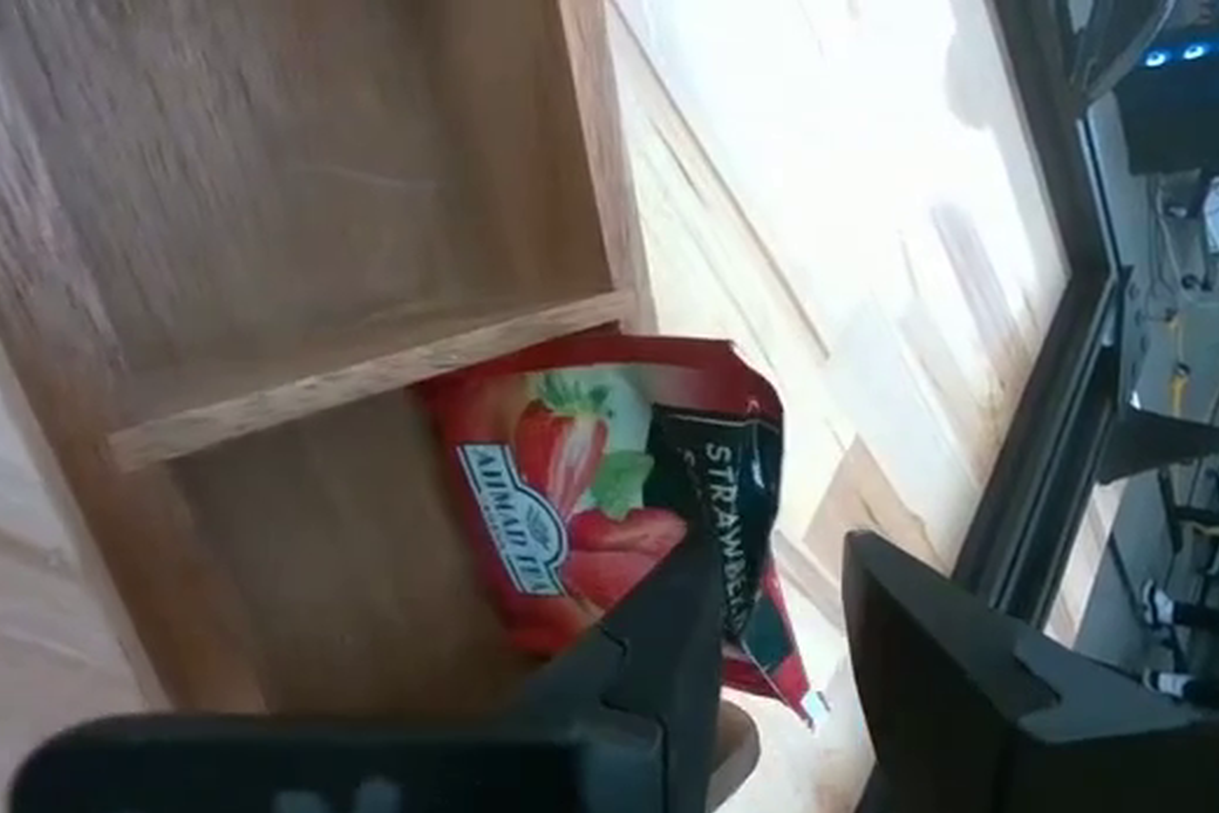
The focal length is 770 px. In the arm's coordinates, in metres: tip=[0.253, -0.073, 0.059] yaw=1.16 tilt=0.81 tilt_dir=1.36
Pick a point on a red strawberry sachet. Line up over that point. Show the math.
Red strawberry sachet: pixel (610, 432)
Spot straight below the gripper: (762, 547)
Error right in the picture ≈ -0.010 m
Error up in the picture ≈ 0.014 m
Picture right, in the arm's axes = (cos(yaw), sin(yaw)) = (cos(1.16), sin(1.16)) = (0.399, 0.917)
Picture up, in the arm's axes = (-sin(yaw), cos(yaw)) = (-0.917, 0.399)
Move = error right × picture right + error up × picture up = -0.010 × (0.399, 0.917) + 0.014 × (-0.917, 0.399) = (-0.017, -0.004) m
Goal = tip + move = (0.253, -0.073) + (-0.017, -0.004) = (0.236, -0.077) m
Distance to move = √((-0.017)² + (-0.004)²) = 0.017 m
Lined up before the move (within 0.02 m)? 0.017 < 0.02, so yes
